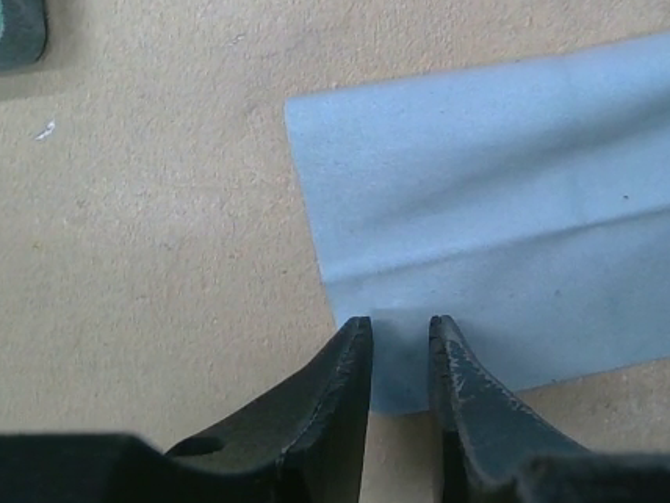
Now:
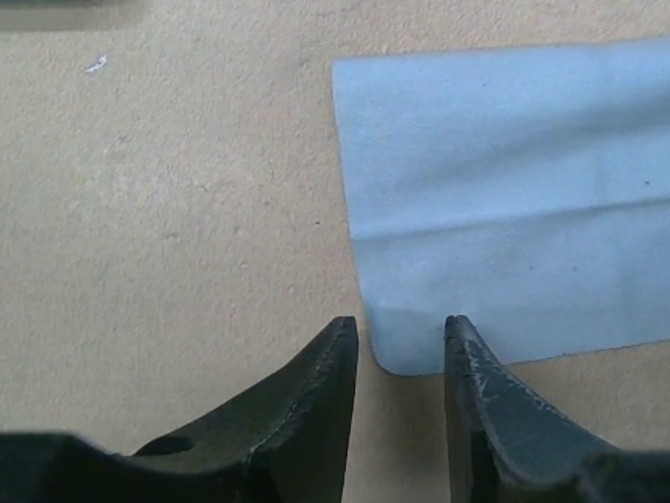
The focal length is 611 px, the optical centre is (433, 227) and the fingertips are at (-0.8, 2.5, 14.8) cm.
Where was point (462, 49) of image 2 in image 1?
[415, 77]
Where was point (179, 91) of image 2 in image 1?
[131, 150]
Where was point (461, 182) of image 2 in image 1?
[429, 214]
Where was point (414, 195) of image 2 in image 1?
[382, 232]
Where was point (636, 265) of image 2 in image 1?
[622, 284]
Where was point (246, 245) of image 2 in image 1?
[216, 300]
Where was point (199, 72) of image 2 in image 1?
[149, 129]
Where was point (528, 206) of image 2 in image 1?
[502, 232]
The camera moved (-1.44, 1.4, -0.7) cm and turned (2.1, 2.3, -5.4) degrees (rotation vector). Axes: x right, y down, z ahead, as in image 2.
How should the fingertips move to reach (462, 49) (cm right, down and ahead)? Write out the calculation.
Match in image 1: (415, 77)
Lens distortion: small
Corrected for the turn = (415, 77) rotated by (-2.1, -2.3, 5.4) degrees = (404, 98)
Shift in x = 404 - 462 = -58 px
Pixels from centre = 404 - 433 = -29 px
Depth = (focal length * move right - pixels from centre * move ahead) / shift = (611 * (-1.44) - (-29) * (-0.7)) / (-58) = (-879.84 - 20.3) / (-58) = -900.14 / (-58) = 15.5 cm
Right of the camera = (x - centre x) * depth / focal length = (462 - 433) * 15.5 / 611 = 0.7 cm
Down from the camera = (y - centre y) * depth / focal length = (49 - 227) * 15.5 / 611 = -4.5 cm
From the fingertips = (right, down, depth) - fingertips = (0.7, -4.5, 15.5) - (-0.8, 2.5, 14.8) = (1.5, -7.0, 0.7) cm
Between the fingers? no
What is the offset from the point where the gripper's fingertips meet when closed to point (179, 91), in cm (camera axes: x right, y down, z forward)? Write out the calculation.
Match in image 1: (131, 150)
Lens distortion: small
Corrected for the turn = (131, 150) rotated by (-2.1, -2.3, 5.4) degrees = (109, 142)
Shift in x = 109 - 179 = -70 px
Pixels from centre = 109 - 433 = -324 px
Depth = (focal length * move right - pixels from centre * move ahead) / shift = (611 * (-1.44) - (-324) * (-0.7)) / (-70) = (-879.84 - 226.8) / (-70) = -1106.64 / (-70) = 15.8 cm
Right of the camera = (x - centre x) * depth / focal length = (179 - 433) * 15.8 / 611 = -6.6 cm
Down from the camera = (y - centre y) * depth / focal length = (91 - 227) * 15.8 / 611 = -3.5 cm
From the fingertips = (right, down, depth) - fingertips = (-6.6, -3.5, 15.8) - (-0.8, 2.5, 14.8) = (-5.8, -6.0, 1.0) cm
Between the fingers? no
